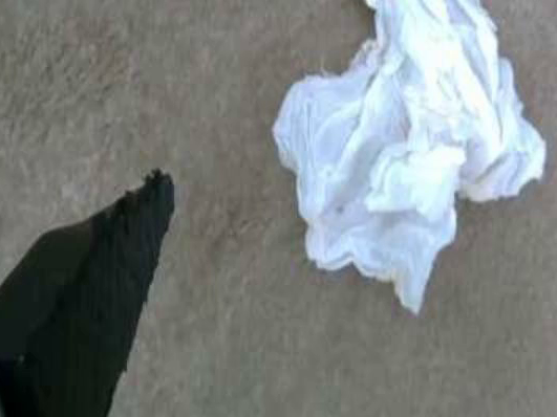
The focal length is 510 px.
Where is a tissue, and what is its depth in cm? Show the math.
Location: (410, 131)
Edge pixels: (299, 80), (537, 180)
Size in the image = √((537 - 299)² + (180 - 80)²) = 258 px
Physical size ≈ 9.9 cm
Depth = focal length × physical size / size in the image = 510 × 9.9 / 258 = 19.6 cm
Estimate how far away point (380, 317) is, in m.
0.22
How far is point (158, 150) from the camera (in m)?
0.23
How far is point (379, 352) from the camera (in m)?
0.22
